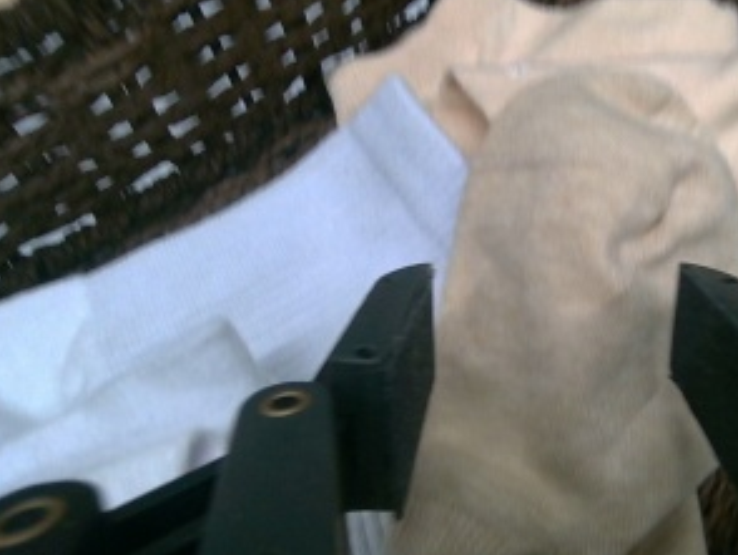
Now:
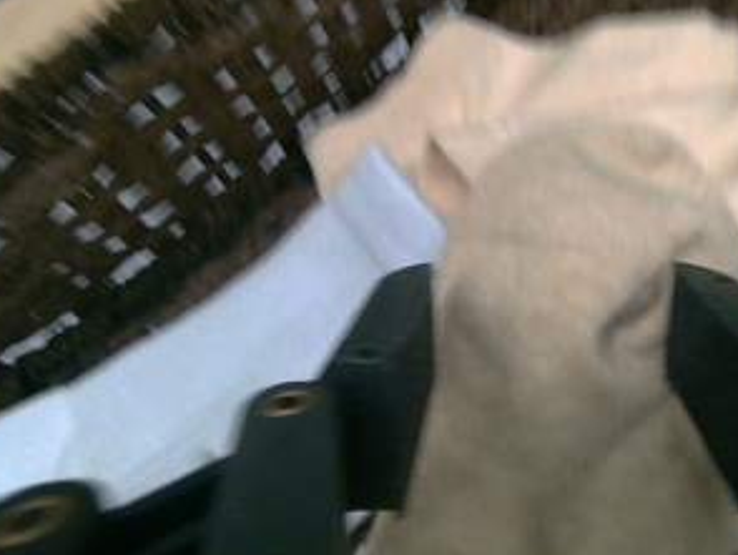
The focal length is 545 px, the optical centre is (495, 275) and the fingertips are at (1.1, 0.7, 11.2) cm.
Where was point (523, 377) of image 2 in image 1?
[537, 282]
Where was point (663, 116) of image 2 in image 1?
[663, 70]
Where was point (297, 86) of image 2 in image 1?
[325, 21]
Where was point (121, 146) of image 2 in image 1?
[163, 50]
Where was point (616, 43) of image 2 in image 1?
[622, 11]
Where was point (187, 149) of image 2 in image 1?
[219, 65]
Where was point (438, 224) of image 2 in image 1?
[451, 149]
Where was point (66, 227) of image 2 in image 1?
[102, 119]
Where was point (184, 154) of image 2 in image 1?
[217, 71]
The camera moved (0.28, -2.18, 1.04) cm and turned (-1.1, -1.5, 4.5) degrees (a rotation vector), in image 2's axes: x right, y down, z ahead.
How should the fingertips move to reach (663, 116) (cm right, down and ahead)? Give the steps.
Match in image 1: (663, 70)
Lens distortion: small
Without the rotation = (663, 70) rotated by (1.1, 1.5, -4.5) degrees = (663, 43)
Parallax in y = 43 - 116 = -73 px
Pixels from centre = 43 - 275 = -232 px
Depth = (focal length * move down - pixels from centre * move ahead) / parallax = (545 * (-2.18) - (-232) * 1.04) / (-73) = (-1188.1 - (-241.28)) / (-73) = -946.82 / (-73) = 13.0 cm
Right of the camera = (x - centre x) * depth / focal length = (663 - 495) * 13.0 / 545 = 4.0 cm
Down from the camera = (y - centre y) * depth / focal length = (116 - 275) * 13.0 / 545 = -3.8 cm
Offset = (right, down, depth) - fingertips = (4.0, -3.8, 13.0) - (1.1, 0.7, 11.2) = (2.9, -4.5, 1.8) cm
Between the fingers? no
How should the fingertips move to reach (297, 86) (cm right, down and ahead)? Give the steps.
Match in image 1: (325, 21)
Lens distortion: small
Without the rotation = (325, 21) rotated by (1.1, 1.5, -4.5) degrees = (319, 24)
Parallax in y = 24 - 86 = -62 px
Pixels from centre = 24 - 275 = -251 px
Depth = (focal length * move down - pixels from centre * move ahead) / parallax = (545 * (-2.18) - (-251) * 1.04) / (-62) = (-1188.1 - (-261.04)) / (-62) = -927.06 / (-62) = 15.0 cm
Right of the camera = (x - centre x) * depth / focal length = (297 - 495) * 15.0 / 545 = -5.4 cm
Down from the camera = (y - centre y) * depth / focal length = (86 - 275) * 15.0 / 545 = -5.2 cm
Offset = (right, down, depth) - fingertips = (-5.4, -5.2, 15.0) - (1.1, 0.7, 11.2) = (-6.5, -5.9, 3.8) cm
Between the fingers? no
